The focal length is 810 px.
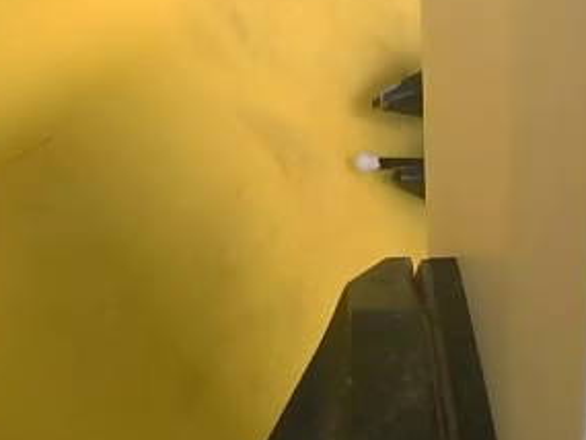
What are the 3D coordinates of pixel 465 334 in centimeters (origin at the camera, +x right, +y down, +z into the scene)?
(1.5, 1.0, 7.0)

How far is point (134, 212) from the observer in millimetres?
140

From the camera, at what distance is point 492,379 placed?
0.064 m

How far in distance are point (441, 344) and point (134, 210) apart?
0.082 meters

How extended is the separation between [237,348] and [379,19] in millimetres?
150

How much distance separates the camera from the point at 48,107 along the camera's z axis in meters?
0.136

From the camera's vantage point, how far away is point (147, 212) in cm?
14.3

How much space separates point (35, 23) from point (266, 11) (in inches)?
3.03

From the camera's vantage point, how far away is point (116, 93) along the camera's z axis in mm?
150

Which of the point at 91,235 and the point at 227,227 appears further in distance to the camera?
the point at 227,227

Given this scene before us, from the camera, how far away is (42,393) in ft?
0.364

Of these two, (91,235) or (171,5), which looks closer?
(91,235)

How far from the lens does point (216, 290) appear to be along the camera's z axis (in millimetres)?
147

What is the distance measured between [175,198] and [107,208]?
0.056 ft

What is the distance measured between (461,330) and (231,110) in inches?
4.51

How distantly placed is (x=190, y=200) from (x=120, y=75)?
2.7cm

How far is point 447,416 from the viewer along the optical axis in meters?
0.064

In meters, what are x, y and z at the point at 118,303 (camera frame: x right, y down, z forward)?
(-0.027, 0.013, 0.128)

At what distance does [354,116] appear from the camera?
0.717 ft

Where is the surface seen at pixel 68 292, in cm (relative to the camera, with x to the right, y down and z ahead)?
(-3.3, 1.1, 12.2)
